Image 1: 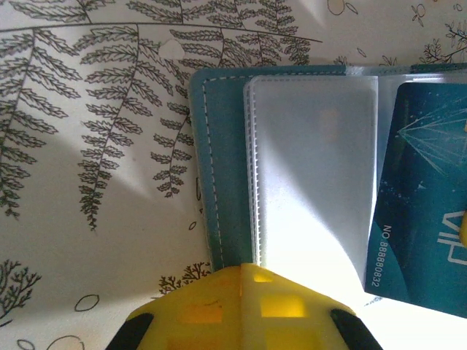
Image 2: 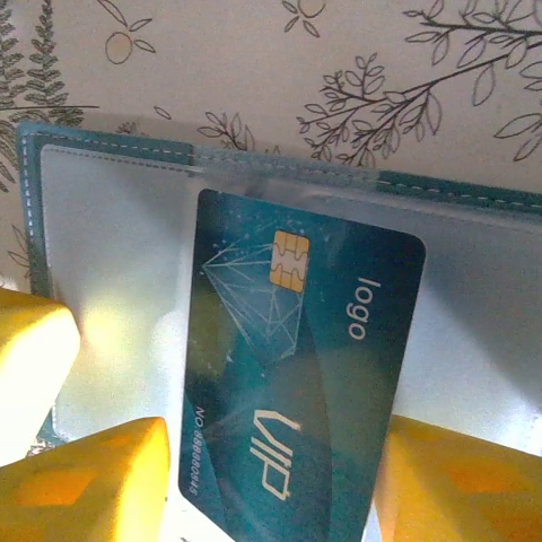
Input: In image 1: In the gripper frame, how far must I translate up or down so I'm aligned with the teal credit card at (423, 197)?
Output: 2.0 centimetres up
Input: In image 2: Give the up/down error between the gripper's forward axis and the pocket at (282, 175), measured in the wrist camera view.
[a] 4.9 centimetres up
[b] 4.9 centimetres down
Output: [a]
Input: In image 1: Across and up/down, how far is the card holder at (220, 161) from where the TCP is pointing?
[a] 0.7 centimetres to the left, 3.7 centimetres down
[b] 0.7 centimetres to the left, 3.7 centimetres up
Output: [b]
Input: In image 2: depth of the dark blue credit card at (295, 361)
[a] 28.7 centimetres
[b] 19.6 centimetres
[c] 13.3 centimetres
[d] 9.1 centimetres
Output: [d]
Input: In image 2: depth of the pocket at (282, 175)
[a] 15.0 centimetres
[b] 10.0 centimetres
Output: [b]
